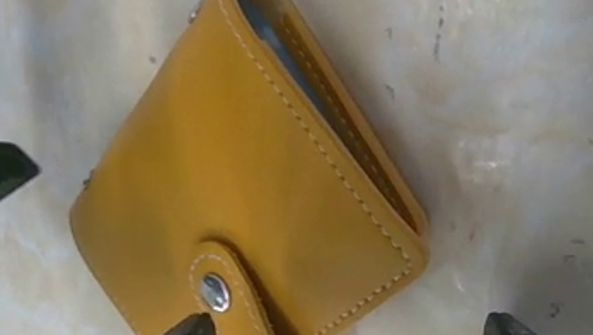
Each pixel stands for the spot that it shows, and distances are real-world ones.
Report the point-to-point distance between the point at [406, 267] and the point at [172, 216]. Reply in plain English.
Measured point to point, the point at [406, 267] and the point at [172, 216] are 6.8cm apart.
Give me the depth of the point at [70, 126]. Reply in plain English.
The camera depth at the point at [70, 126] is 24.3cm.
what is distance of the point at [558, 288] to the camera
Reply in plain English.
Measured from the camera, the point at [558, 288] is 13.7cm away.
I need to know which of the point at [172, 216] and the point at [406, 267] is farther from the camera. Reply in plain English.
Given the point at [172, 216] and the point at [406, 267], the farther one from the lens is the point at [172, 216].
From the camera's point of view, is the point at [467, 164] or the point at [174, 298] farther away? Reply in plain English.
As for the point at [174, 298] and the point at [467, 164], the farther away is the point at [174, 298].
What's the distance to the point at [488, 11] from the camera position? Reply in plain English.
The image puts the point at [488, 11] at a depth of 13.5cm.
